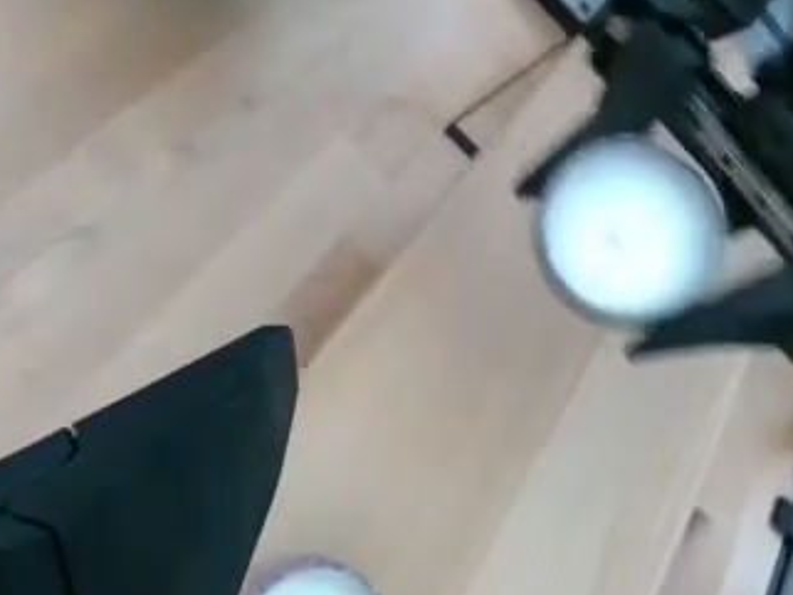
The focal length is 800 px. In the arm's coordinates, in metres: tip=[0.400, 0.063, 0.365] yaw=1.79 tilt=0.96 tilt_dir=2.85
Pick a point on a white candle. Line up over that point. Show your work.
White candle: at (623, 225)
Where the gripper would land: (82, 518)
Error right in the picture ≈ 0.098 m
Error up in the picture ≈ 0.075 m
Picture right, in the arm's axes = (cos(yaw), sin(yaw)) = (cos(1.79), sin(1.79)) = (-0.217, 0.976)
Picture up, in the arm's axes = (-sin(yaw), cos(yaw)) = (-0.976, -0.217)
Move = error right × picture right + error up × picture up = 0.098 × (-0.217, 0.976) + 0.075 × (-0.976, -0.217) = (-0.094, 0.079) m
Target = tip + move = (0.400, 0.063) + (-0.094, 0.079) = (0.306, 0.142) m
Length of the move = √((-0.094)² + 0.079²) = 0.123 m
Lined up before moving (within 0.02 m)? 0.123 ≥ 0.02, so no
